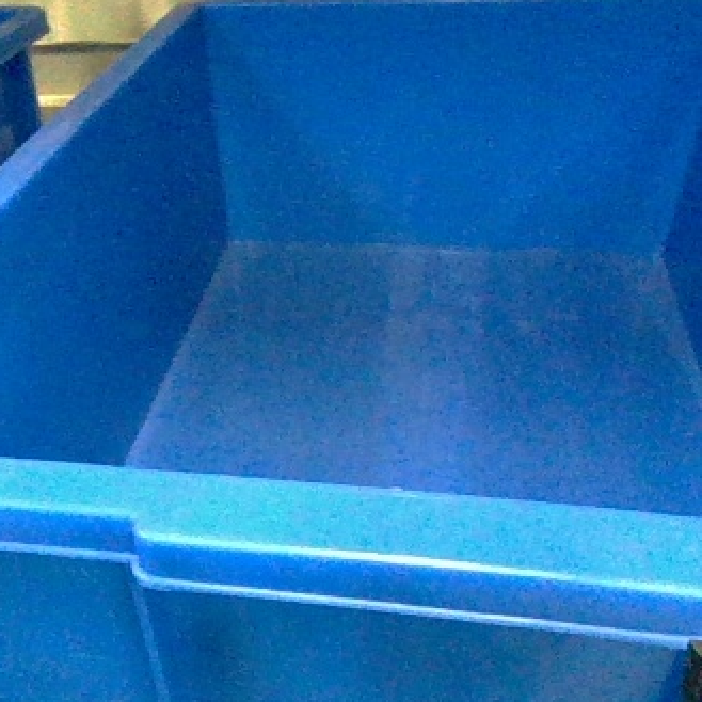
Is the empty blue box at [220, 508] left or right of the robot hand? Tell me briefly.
Confirmed: left.

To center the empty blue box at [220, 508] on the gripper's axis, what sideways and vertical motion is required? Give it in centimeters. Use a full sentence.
It's 1.6 centimetres to the left and 2.4 centimetres down in the gripper's frame.

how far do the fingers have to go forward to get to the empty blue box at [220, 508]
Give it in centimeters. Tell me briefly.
About 6.9 centimetres.

